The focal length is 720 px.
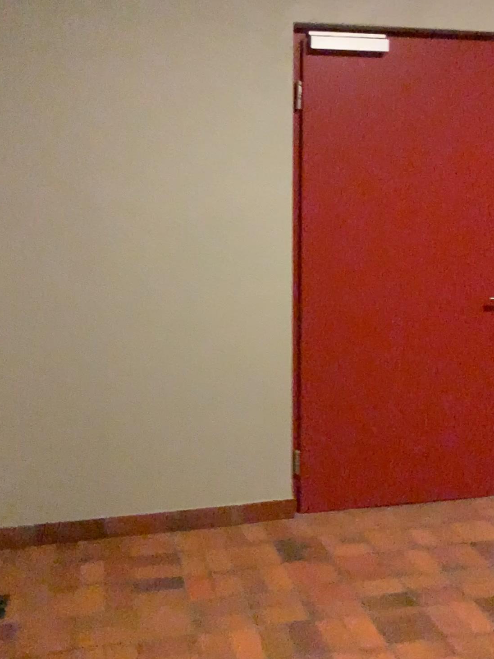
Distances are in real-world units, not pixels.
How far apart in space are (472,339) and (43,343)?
1.99 m

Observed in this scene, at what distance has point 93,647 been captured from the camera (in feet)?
7.70

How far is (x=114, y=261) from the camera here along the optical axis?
9.86 feet

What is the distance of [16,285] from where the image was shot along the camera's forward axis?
9.65 ft

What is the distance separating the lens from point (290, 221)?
314cm

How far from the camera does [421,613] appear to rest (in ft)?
8.35

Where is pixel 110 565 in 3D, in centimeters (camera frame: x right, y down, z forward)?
(-54, 94, 287)

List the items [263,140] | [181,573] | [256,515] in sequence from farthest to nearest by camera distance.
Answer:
[256,515]
[263,140]
[181,573]

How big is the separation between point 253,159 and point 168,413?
1.16m

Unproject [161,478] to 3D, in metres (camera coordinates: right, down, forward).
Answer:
(-0.38, 0.66, 3.22)

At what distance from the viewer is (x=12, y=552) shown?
2.97 m

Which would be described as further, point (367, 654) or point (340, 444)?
point (340, 444)

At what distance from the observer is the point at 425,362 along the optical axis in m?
3.42

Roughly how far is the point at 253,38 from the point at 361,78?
505mm

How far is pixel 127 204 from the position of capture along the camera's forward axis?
298 cm

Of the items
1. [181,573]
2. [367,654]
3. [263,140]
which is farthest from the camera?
[263,140]

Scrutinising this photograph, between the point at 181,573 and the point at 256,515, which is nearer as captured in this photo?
the point at 181,573

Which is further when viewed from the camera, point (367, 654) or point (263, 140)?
point (263, 140)

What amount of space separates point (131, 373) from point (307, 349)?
80 centimetres

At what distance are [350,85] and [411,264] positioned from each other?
847mm

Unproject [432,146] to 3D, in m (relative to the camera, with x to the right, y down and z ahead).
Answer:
(0.84, -0.83, 3.24)

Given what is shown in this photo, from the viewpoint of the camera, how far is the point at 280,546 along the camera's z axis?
10.0ft

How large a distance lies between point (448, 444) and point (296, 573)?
1.12 m
